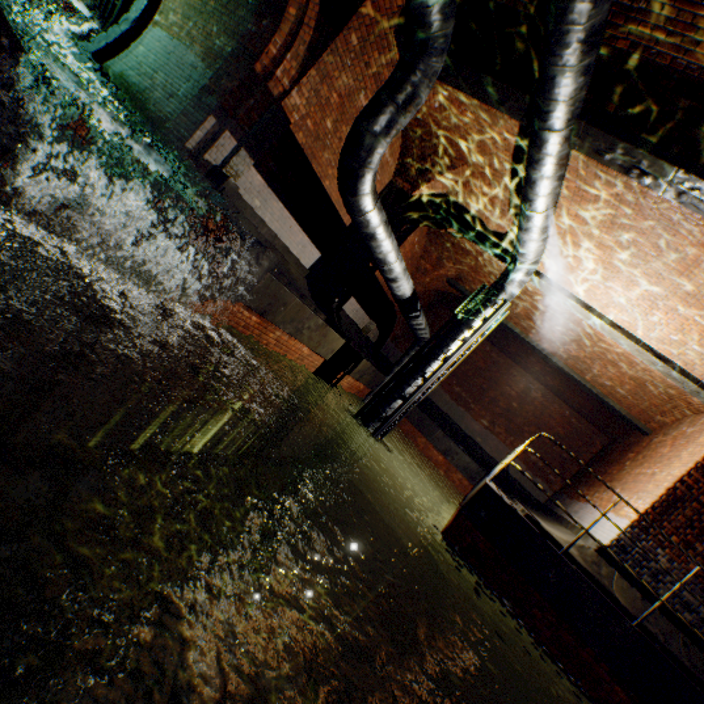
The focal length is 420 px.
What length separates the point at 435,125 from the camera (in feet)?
30.7

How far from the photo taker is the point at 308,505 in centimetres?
1035

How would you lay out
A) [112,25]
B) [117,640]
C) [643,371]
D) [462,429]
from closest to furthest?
[117,640] < [112,25] < [643,371] < [462,429]

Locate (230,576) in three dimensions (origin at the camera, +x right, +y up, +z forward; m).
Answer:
(-2.52, -4.61, 8.40)

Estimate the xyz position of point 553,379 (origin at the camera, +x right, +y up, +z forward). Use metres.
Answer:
(8.25, -1.15, 17.84)

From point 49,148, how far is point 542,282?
994 cm

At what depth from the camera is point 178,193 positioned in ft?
20.2

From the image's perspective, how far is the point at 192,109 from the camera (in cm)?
717

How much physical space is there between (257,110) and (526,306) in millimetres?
10002

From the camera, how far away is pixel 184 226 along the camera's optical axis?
5.50m

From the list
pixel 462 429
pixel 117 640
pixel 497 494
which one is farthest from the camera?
pixel 462 429

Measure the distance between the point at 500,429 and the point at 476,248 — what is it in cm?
938

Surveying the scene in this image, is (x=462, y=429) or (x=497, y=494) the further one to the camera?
(x=462, y=429)

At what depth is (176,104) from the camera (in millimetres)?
8388

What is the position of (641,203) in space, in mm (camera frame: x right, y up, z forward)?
(4314, 2211, 6614)

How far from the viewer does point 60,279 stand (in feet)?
15.9

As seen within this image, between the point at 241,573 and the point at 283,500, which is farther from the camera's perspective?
the point at 283,500

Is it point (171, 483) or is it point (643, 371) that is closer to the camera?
point (171, 483)

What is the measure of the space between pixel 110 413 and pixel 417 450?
1317 centimetres

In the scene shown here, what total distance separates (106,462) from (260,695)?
180 inches

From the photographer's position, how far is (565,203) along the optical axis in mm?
8218

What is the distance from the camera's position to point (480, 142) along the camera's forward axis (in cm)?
862

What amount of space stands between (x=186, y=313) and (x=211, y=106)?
3.63 metres
